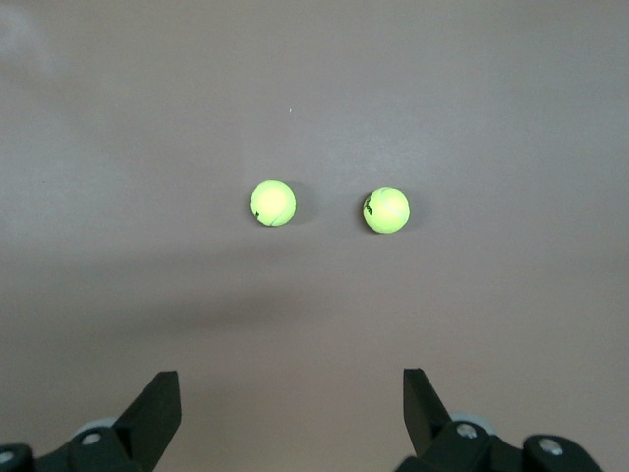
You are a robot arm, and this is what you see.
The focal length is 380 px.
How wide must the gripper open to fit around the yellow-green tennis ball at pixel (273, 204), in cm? 6.3 centimeters, roughly.
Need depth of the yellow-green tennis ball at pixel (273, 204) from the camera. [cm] The yellow-green tennis ball at pixel (273, 204) sits about 53.2 centimeters away.
